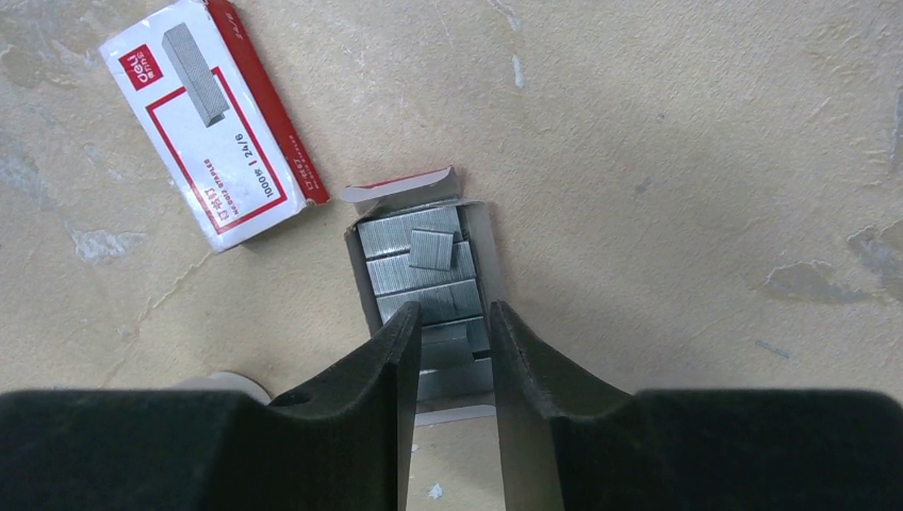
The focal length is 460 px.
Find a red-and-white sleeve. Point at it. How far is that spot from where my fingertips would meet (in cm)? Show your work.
Where the fingertips would meet: at (455, 310), depth ≈ 15.0 cm
Red-and-white sleeve: at (207, 181), depth ≈ 14.1 cm
Forward = object depth - fingertip depth = 14.1 - 15.0 = -0.9 cm
Right of the fingertips ≈ -7.6 cm
Down from the fingertips ≈ -4.0 cm
Total distance = √(forward² + right² + down²) = √((-0.9)² + (-7.6)² + (-4.0)²) = 8.6 cm
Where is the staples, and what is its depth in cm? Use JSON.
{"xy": [421, 267], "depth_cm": 14.7}
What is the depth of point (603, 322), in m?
0.159
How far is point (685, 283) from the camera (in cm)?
15.3
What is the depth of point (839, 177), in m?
0.141
